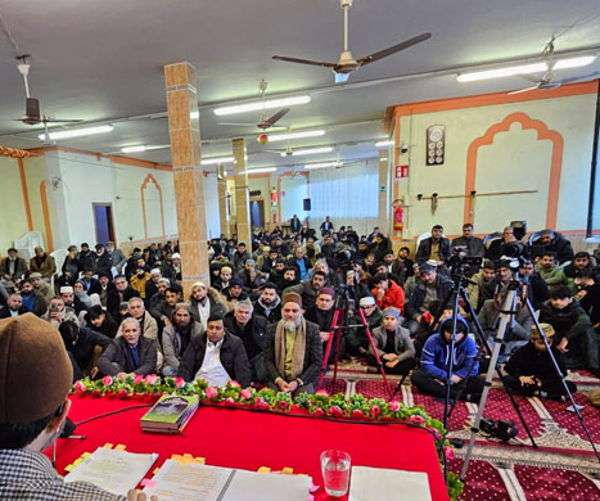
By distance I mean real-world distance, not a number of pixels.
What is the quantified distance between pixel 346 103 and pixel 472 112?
2.48 meters

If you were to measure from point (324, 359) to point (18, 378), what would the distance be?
3.28m

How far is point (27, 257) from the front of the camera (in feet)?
32.1

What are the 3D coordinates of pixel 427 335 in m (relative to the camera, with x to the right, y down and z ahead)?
(1.42, 1.04, 5.30)

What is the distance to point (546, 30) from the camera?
6039 mm

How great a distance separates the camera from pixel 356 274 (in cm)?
621

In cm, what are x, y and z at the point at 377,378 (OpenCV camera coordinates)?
(79, 140, 475)

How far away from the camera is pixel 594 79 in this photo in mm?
9055

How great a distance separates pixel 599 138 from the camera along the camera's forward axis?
366 inches

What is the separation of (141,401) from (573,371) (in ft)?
14.9

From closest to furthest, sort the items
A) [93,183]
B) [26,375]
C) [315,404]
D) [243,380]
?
[26,375]
[315,404]
[243,380]
[93,183]

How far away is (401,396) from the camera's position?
425 centimetres

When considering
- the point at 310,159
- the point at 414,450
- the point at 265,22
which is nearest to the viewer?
the point at 414,450

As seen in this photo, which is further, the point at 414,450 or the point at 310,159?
the point at 310,159

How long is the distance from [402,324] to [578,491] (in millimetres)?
3042

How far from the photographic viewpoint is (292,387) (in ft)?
11.1

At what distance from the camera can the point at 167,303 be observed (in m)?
5.29

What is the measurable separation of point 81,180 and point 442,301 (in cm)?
943

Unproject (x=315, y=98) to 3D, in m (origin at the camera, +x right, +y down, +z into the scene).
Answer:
(0.17, -2.57, 8.21)

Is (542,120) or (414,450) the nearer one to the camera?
(414,450)

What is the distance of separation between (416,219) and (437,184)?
0.76m

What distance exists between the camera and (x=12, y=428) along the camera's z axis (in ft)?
2.30

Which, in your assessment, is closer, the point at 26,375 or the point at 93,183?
the point at 26,375
